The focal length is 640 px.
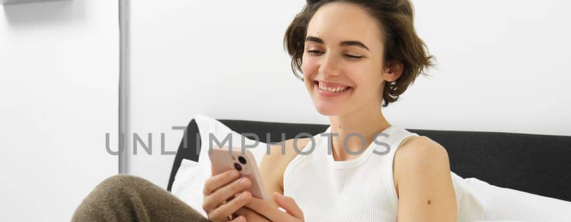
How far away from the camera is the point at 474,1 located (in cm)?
150

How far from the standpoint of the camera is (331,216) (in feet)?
3.89

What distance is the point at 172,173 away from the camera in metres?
1.83

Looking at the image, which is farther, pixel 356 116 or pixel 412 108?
pixel 412 108

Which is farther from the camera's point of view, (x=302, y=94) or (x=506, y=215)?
(x=302, y=94)

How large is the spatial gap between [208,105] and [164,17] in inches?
12.3

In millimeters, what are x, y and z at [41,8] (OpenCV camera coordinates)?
(-726, -305, 1892)

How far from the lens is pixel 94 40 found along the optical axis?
200 centimetres

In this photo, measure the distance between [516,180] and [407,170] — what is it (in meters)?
0.38

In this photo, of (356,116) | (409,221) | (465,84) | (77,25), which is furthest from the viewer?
(77,25)

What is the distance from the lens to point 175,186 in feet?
5.50

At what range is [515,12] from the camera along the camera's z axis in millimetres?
1453

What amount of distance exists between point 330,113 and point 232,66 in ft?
2.27

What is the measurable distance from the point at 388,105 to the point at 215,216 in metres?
0.70

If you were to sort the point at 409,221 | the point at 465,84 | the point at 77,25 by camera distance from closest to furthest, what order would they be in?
the point at 409,221 → the point at 465,84 → the point at 77,25

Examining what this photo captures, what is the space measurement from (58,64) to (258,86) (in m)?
0.63

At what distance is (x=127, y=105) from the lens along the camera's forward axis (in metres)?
2.05

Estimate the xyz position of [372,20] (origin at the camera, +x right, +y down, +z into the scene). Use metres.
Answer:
(0.16, -0.17, 1.22)

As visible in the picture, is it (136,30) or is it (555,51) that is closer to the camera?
(555,51)

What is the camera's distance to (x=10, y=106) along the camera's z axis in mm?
1693

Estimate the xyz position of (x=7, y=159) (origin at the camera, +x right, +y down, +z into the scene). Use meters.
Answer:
(-0.75, 0.13, 1.69)

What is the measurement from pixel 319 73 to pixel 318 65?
0.02 metres

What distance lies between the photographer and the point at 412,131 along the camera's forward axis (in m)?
1.58
